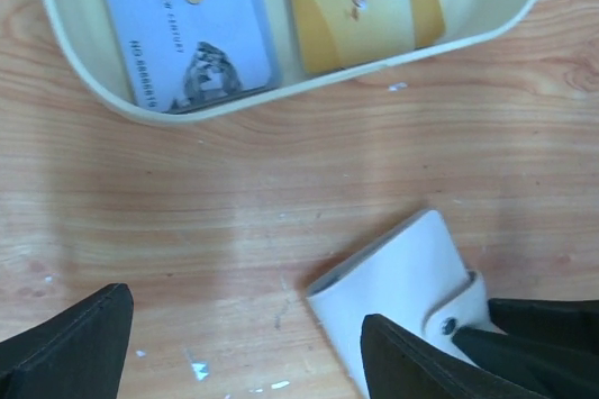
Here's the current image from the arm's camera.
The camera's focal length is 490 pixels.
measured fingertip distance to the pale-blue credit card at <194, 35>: 11.4cm
